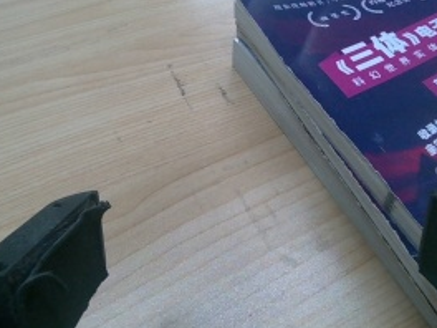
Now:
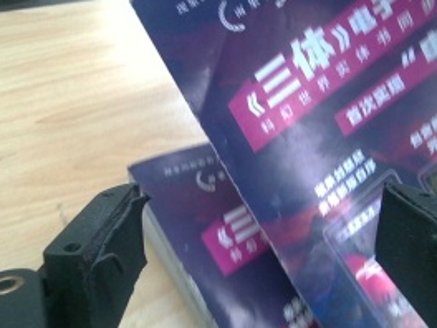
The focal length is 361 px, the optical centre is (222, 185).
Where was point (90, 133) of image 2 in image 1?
[193, 6]
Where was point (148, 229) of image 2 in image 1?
[256, 80]
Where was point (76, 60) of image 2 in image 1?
out of view
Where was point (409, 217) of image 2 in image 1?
on the gripper
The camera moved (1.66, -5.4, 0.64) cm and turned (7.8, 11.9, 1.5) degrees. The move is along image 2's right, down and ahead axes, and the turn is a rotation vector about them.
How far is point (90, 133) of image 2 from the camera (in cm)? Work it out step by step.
Match in image 1: (193, 6)
Lens distortion: small
Corrected for the turn = (193, 6) rotated by (-7.8, -11.9, -1.5) degrees = (115, 60)
Disparity in y = 60 - 133 = -73 px
Pixels from centre = 60 - 185 = -125 px
Depth = (focal length * move down - pixels from centre * move ahead) / disparity = (361 * (-5.4) - (-125) * 0.64) / (-73) = (-1949.4 - (-80)) / (-73) = -1869.4 / (-73) = 25.6 cm
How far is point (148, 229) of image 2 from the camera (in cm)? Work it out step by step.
Match in image 1: (256, 80)
Lens distortion: small
Corrected for the turn = (256, 80) rotated by (-7.8, -11.9, -1.5) degrees = (179, 132)
Disparity in y = 132 - 229 = -97 px
Pixels from centre = 132 - 185 = -53 px
Depth = (focal length * move down - pixels from centre * move ahead) / disparity = (361 * (-5.4) - (-53) * 0.64) / (-97) = (-1949.4 - (-33.92)) / (-97) = -1915.48 / (-97) = 19.7 cm
